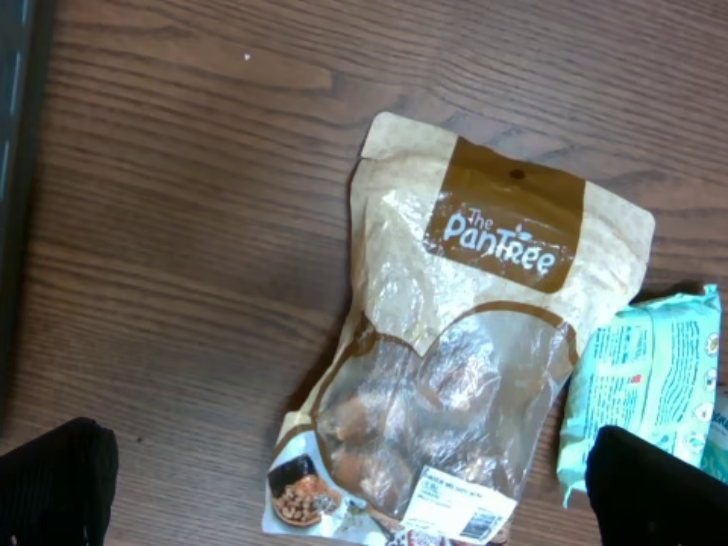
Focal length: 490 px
(1) Which is further off, the spot at pixel column 410, row 238 or the spot at pixel column 18, row 478?
Solution: spot at pixel column 410, row 238
(2) So how far away from us is the spot at pixel column 304, row 156 in this picture? Answer in inches. Number only.
Solution: 10.0
(3) How far is the spot at pixel column 219, row 293 from where the picture was taken? Answer in inches. Number only.
Solution: 10.3
(4) what is distance between the spot at pixel column 219, row 293 and the spot at pixel column 304, row 156
Answer in inches. Number only.
Solution: 3.4
(5) Not the pixel distance, the real one: how far is the spot at pixel column 410, row 238 from the spot at pixel column 172, row 522? Answer in inches. Number only.
Solution: 8.4
